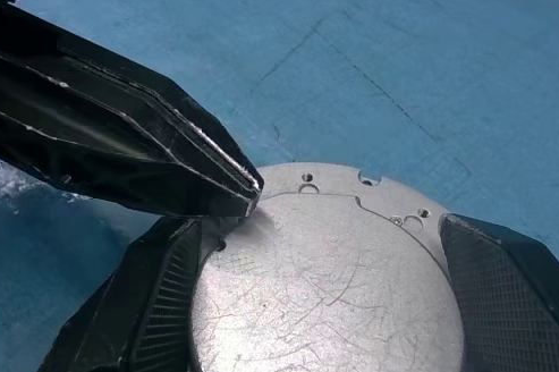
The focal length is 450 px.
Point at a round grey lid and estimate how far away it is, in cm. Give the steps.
Position in the image: (328, 334)
Endpoints: (193, 307), (456, 307)
Apparent size = 456 - 193 = 263 px
Actual size ≈ 5.3 cm
Distance = focal length × actual size / apparent size = 450 × 5.3 / 263 = 9.1 cm
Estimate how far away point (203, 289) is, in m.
0.091
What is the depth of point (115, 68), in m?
0.093
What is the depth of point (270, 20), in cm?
23.3
